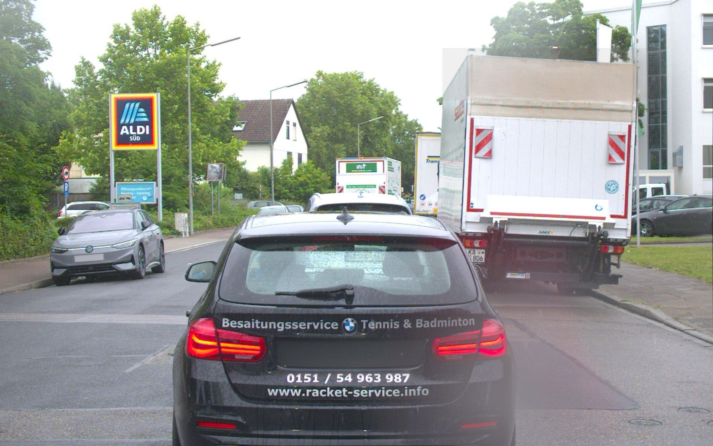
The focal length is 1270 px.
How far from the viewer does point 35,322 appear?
16427 millimetres

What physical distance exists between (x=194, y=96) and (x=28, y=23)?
29.4m

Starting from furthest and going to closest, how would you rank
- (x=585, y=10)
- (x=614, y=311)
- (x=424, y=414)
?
1. (x=585, y=10)
2. (x=614, y=311)
3. (x=424, y=414)

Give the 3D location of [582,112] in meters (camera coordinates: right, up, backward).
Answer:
(3.40, 1.57, -18.94)

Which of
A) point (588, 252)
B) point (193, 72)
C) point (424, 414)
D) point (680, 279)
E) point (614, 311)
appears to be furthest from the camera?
point (193, 72)

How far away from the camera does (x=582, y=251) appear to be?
19.4 metres

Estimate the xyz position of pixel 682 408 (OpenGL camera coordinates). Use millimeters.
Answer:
(2481, -1427, -9621)

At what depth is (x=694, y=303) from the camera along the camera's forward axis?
19021 millimetres

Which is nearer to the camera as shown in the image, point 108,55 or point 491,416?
point 491,416

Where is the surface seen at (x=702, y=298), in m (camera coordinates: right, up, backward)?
(5.37, -1.23, -19.65)

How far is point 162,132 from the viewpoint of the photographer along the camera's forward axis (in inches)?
2203

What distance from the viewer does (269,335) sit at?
5817 millimetres

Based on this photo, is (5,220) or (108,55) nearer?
(5,220)

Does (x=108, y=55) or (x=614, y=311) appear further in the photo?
(x=108, y=55)

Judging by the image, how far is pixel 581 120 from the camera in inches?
746

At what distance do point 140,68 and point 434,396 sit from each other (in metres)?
61.1

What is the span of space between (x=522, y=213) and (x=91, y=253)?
10.5 meters

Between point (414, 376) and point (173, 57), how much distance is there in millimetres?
61168

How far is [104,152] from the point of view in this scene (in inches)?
2538

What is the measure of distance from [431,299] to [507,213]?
493 inches

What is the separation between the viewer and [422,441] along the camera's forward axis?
573 cm

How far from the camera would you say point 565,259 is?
1937cm

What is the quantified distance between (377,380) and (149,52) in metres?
62.8
